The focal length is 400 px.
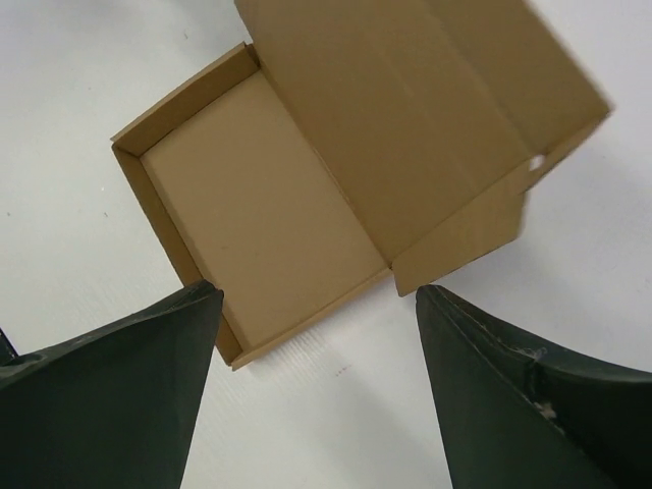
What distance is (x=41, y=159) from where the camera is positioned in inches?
14.25

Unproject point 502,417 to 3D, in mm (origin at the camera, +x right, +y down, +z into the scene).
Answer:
(36, 36, 80)

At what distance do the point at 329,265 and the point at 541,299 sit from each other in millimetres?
148

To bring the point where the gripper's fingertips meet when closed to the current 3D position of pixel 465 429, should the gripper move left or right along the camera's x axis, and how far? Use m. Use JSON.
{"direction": "right", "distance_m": 0.038}

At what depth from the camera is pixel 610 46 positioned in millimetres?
274

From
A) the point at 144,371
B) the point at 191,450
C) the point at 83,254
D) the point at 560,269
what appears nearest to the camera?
the point at 144,371

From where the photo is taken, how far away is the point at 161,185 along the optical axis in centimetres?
33.1

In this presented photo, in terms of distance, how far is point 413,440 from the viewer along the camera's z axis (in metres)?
0.278

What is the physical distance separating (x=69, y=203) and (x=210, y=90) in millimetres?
165

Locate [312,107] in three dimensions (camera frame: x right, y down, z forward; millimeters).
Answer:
(-7, -89, 264)

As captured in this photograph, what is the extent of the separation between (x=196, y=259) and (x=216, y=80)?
0.462ft

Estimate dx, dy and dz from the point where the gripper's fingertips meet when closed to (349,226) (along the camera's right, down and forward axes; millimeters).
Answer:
(22, -30, 150)

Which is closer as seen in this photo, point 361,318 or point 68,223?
point 361,318

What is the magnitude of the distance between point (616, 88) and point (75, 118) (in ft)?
1.424

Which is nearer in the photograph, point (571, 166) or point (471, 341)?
point (471, 341)

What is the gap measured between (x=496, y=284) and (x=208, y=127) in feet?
0.830

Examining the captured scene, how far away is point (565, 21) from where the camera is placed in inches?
11.07

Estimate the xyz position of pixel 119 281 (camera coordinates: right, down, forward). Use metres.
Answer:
(-0.172, 0.034, 0.335)

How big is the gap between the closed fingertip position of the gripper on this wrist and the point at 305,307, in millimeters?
154

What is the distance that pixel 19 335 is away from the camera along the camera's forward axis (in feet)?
1.151

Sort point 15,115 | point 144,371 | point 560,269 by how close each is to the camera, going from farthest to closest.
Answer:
point 15,115 → point 560,269 → point 144,371

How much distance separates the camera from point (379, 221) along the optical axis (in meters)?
0.260

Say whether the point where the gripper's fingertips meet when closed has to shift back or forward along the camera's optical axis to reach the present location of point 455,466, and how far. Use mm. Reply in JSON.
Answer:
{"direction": "back", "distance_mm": 41}

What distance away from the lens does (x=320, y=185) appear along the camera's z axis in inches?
12.04

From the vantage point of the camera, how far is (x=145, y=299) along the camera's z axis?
1.078 feet

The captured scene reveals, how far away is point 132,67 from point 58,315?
22.7 cm

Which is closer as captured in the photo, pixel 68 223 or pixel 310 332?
pixel 310 332
